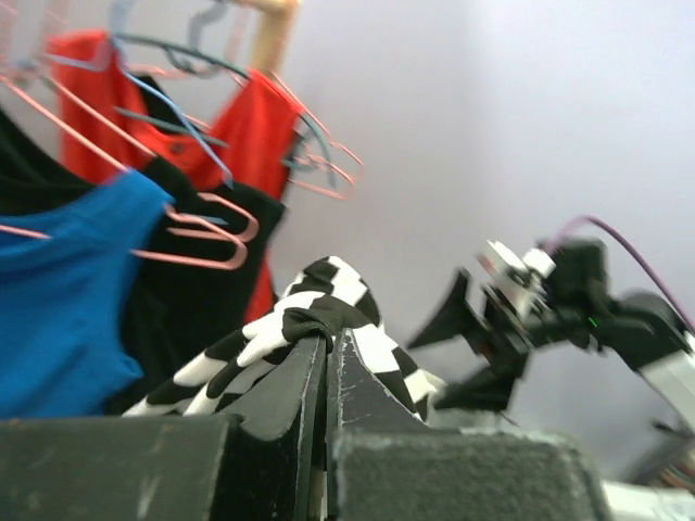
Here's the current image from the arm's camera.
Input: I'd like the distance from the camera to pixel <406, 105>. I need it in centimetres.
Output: 77.5
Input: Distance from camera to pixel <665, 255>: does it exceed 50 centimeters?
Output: yes
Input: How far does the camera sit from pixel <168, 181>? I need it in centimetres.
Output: 38.7
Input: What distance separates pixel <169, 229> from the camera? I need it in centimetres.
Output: 40.4
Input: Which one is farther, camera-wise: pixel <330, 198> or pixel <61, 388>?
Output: pixel <330, 198>
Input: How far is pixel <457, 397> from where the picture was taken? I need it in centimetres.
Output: 44.7
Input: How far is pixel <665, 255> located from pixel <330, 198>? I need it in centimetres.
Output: 61.3
